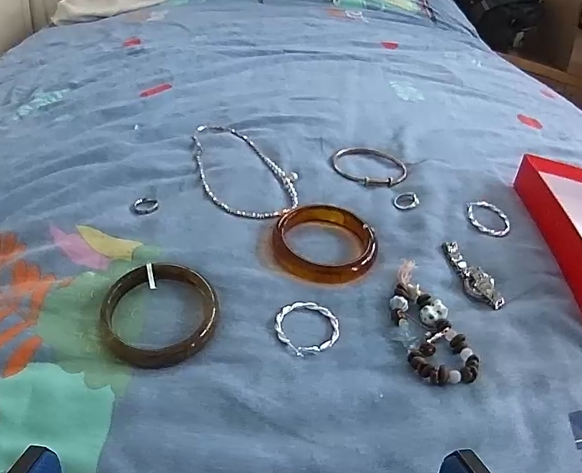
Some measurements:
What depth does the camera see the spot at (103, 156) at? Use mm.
Its depth is about 406 millimetres.
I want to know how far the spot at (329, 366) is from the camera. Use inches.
Approximately 9.5 inches.
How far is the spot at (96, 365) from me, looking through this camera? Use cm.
22.9 centimetres.
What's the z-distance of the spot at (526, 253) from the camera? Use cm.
It's about 32.5 centimetres away.
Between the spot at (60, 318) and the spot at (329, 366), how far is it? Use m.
It comes to 0.171 metres.
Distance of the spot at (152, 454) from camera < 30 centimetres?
yep
